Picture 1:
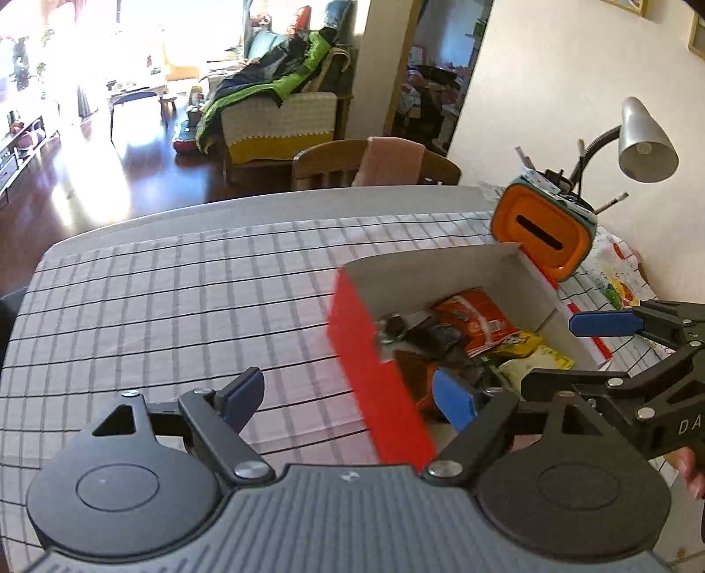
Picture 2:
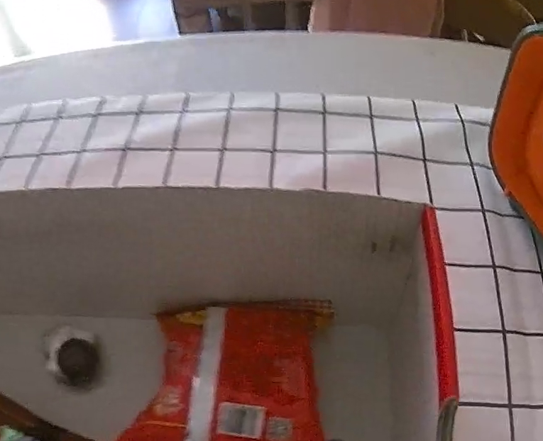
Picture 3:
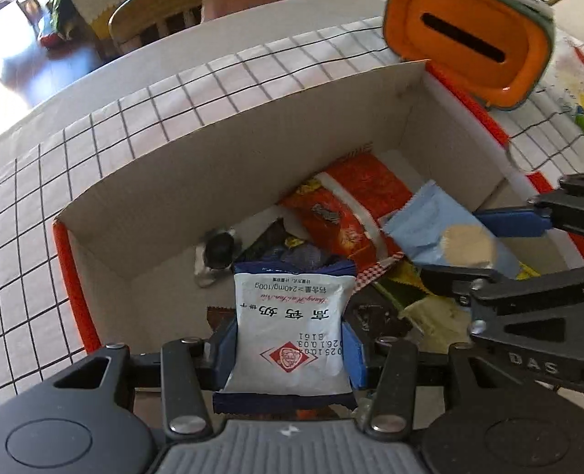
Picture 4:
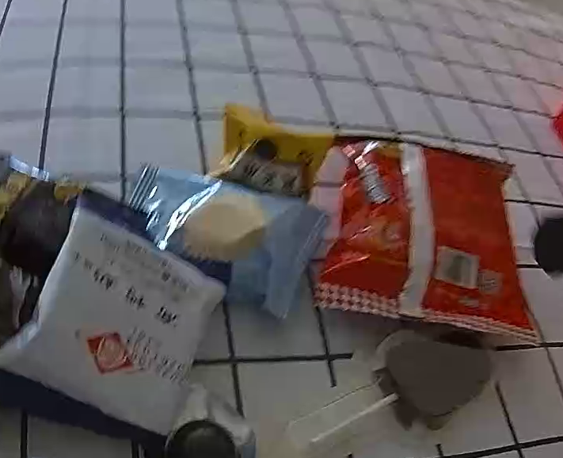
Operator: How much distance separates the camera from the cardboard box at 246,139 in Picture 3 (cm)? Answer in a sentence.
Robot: The cardboard box at 246,139 in Picture 3 lies at roughly 20.5 cm from the camera.
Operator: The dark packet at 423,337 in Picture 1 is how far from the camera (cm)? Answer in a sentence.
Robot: The dark packet at 423,337 in Picture 1 sits 38.4 cm from the camera.
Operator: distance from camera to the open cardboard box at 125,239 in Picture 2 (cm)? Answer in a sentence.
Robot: The open cardboard box at 125,239 in Picture 2 sits 25.1 cm from the camera.
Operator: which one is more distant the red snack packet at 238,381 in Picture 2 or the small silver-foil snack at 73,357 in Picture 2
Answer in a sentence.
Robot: Comparing the small silver-foil snack at 73,357 in Picture 2 and the red snack packet at 238,381 in Picture 2, the more distant object is the small silver-foil snack.
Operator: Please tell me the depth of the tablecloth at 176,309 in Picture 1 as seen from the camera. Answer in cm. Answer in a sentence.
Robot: Looking through the camera, the tablecloth at 176,309 in Picture 1 is about 38.3 cm away.
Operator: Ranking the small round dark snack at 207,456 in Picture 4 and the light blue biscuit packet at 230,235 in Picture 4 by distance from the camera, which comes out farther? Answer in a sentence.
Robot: Between the small round dark snack at 207,456 in Picture 4 and the light blue biscuit packet at 230,235 in Picture 4, the one lying at greater depth is the light blue biscuit packet.
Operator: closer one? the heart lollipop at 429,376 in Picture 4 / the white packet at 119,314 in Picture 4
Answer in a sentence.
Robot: The nearer to the camera, of the heart lollipop at 429,376 in Picture 4 and the white packet at 119,314 in Picture 4, is the white packet.
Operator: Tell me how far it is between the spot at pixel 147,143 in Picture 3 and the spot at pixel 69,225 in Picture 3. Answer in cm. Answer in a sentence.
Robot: The vector from the spot at pixel 147,143 in Picture 3 to the spot at pixel 69,225 in Picture 3 has a length of 17.1 cm.
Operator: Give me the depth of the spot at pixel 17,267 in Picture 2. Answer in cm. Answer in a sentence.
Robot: The spot at pixel 17,267 in Picture 2 lies at roughly 27.0 cm from the camera.
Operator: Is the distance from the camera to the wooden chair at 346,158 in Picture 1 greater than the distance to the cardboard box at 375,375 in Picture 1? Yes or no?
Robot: yes
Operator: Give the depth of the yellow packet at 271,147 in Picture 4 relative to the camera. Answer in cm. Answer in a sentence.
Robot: From the lens, the yellow packet at 271,147 in Picture 4 is about 25.9 cm away.
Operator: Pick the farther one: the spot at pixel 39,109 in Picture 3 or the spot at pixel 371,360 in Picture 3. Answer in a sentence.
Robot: Ranking the spot at pixel 39,109 in Picture 3 and the spot at pixel 371,360 in Picture 3 by depth, the farther comes out as the spot at pixel 39,109 in Picture 3.
